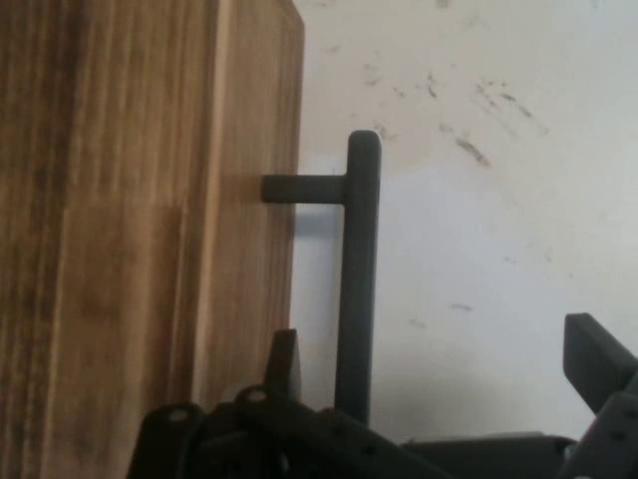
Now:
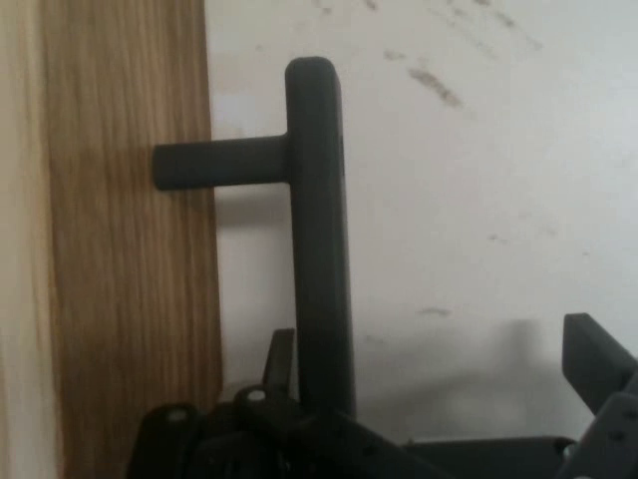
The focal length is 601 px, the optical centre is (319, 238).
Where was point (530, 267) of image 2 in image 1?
[531, 283]
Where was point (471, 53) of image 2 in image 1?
[500, 131]
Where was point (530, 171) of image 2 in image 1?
[536, 215]
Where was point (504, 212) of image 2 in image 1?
[516, 242]
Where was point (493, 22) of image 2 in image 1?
[517, 112]
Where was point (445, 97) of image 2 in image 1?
[479, 160]
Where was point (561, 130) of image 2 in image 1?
[560, 189]
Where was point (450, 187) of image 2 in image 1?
[478, 222]
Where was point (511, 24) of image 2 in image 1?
[529, 115]
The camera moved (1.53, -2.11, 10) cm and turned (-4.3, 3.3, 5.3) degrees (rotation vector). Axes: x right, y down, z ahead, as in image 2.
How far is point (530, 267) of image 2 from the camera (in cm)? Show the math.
Match in image 1: (531, 283)
Lens distortion: small
Corrected for the turn = (531, 283) rotated by (4.3, -3.3, -5.3) degrees = (494, 220)
Shift in y = 220 - 267 = -47 px
Pixels from centre = 220 - 238 = -18 px
Depth = (focal length * move down - pixels from centre * move ahead) / shift = (601 * (-2.11) - (-18) * 10) / (-47) = (-1268.11 - (-180)) / (-47) = -1088.11 / (-47) = 23.2 cm
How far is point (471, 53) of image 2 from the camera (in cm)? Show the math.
Match in image 1: (500, 131)
Lens distortion: small
Corrected for the turn = (500, 131) rotated by (4.3, -3.3, -5.3) degrees = (453, 71)
Shift in x = 453 - 471 = -18 px
Pixels from centre = 453 - 319 = 134 px
Depth = (focal length * move right - pixels from centre * move ahead) / shift = (601 * 1.53 - 134 * 10) / (-18) = (919.53 - 1340) / (-18) = -420.47 / (-18) = 23.4 cm
